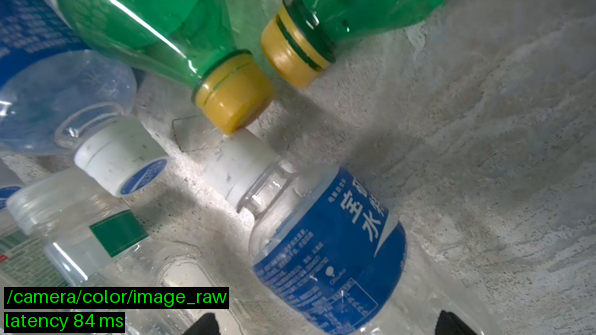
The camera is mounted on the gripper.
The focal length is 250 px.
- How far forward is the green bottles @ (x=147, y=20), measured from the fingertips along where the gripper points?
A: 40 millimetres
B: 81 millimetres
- A
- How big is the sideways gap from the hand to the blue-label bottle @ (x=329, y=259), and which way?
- 3 millimetres right
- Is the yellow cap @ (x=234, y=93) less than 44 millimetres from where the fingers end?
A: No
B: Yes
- A
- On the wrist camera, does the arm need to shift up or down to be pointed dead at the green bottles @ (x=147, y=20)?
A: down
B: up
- B
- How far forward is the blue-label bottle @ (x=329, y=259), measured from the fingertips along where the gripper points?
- 9 millimetres
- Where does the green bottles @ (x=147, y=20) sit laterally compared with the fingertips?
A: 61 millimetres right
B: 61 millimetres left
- B
